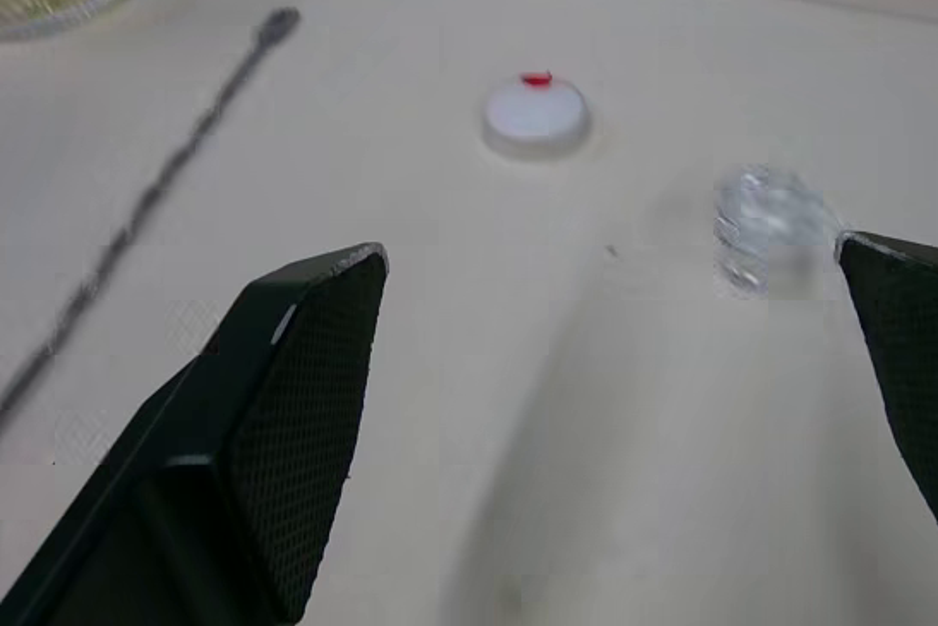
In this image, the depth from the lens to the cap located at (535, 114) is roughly 24.7 centimetres.
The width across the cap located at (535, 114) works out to 4.0 centimetres.
